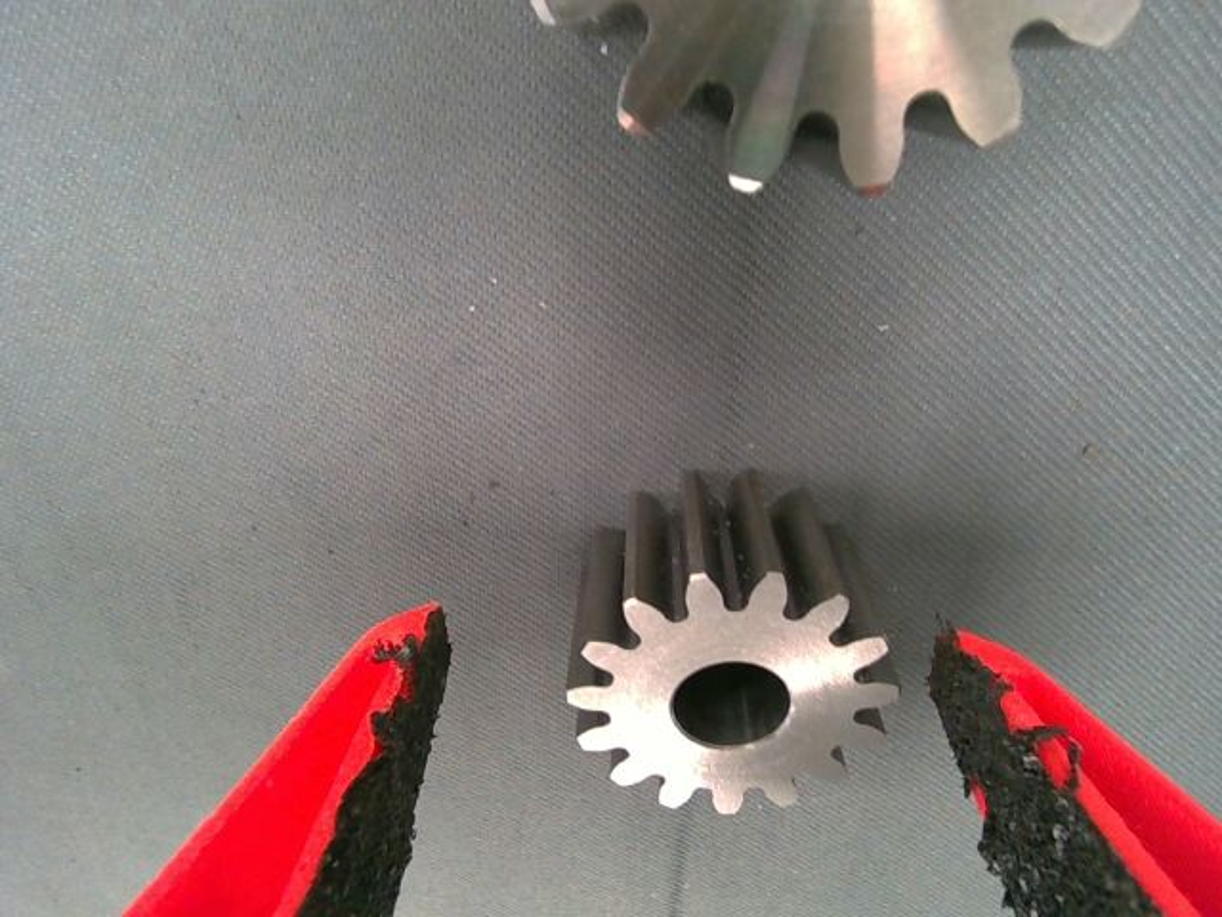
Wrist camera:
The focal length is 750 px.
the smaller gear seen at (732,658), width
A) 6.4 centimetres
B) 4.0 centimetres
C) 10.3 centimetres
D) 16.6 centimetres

B

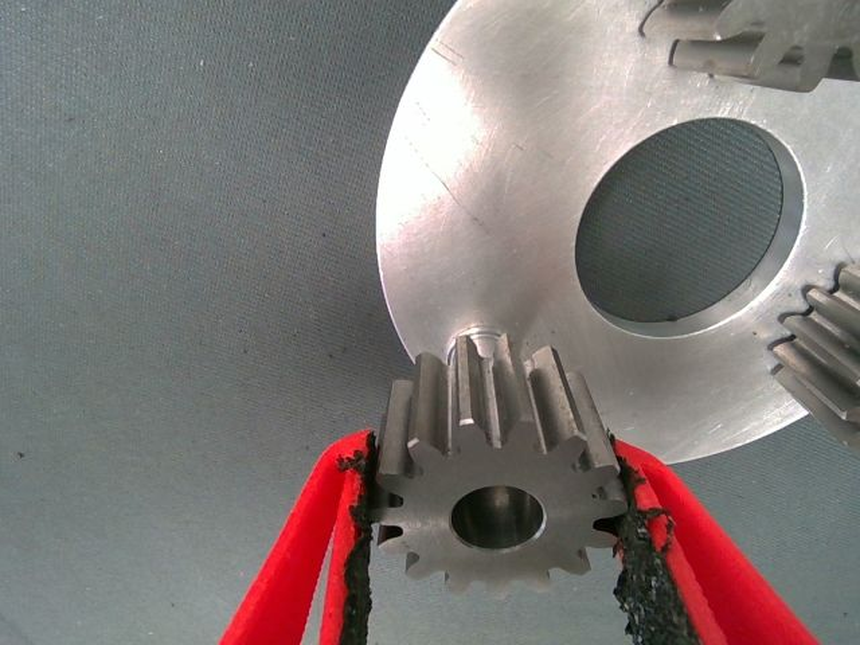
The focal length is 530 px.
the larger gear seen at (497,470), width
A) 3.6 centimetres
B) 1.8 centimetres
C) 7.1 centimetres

A

